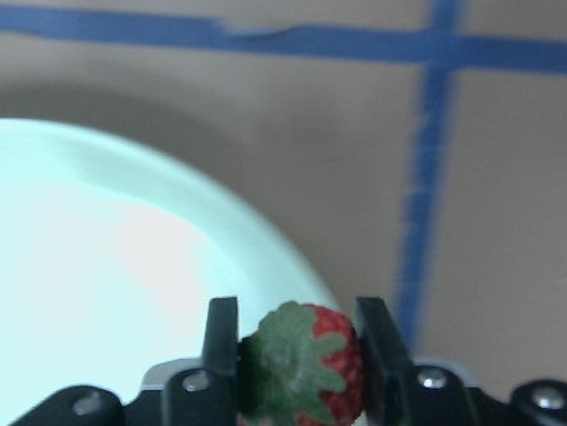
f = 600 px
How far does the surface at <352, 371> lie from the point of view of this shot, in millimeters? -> 134 millimeters or so.
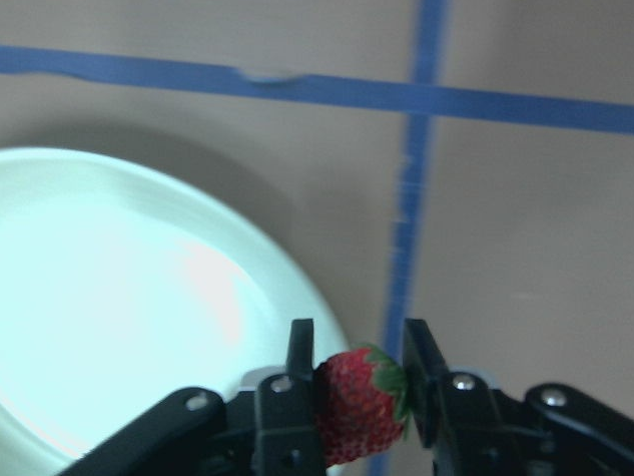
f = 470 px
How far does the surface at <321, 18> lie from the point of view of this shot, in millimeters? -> 155 millimeters or so.
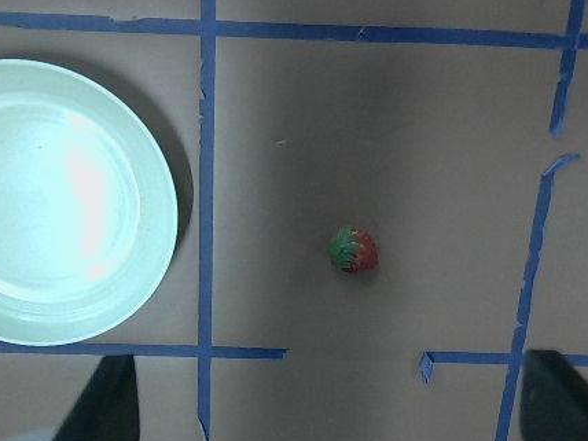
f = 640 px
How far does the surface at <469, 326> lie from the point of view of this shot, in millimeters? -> 487 millimeters or so.
